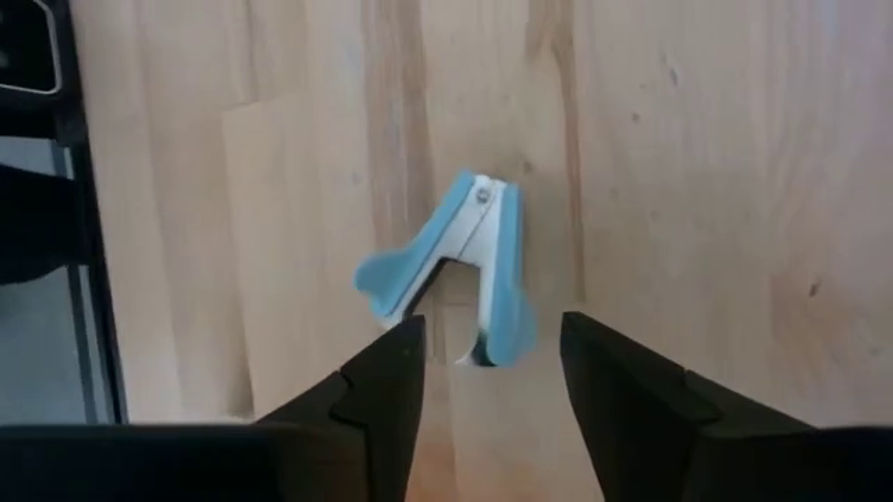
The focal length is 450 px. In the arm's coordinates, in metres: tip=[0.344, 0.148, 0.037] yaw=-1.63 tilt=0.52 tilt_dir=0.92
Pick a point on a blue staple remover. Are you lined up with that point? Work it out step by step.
Blue staple remover: pixel (469, 234)
Spot straight below the gripper: (518, 312)
Error right in the picture ~ -0.014 m
Error up in the picture ~ 0.022 m
Picture right, in the arm's axes = (cos(yaw), sin(yaw)) = (cos(-1.63), sin(-1.63)) = (-0.059, -0.998)
Picture up, in the arm's axes = (-sin(yaw), cos(yaw)) = (0.998, -0.059)
Move = error right * picture right + error up * picture up = -0.014 * (-0.059, -0.998) + 0.022 * (0.998, -0.059) = (0.023, 0.013) m
New position = tip + move = (0.344, 0.148) + (0.023, 0.013) = (0.367, 0.161) m
Length of the move = sqrt(0.023**2 + 0.013**2) = 0.026 m
Lined up (within 0.02 m)? 0.026 >= 0.02, so no
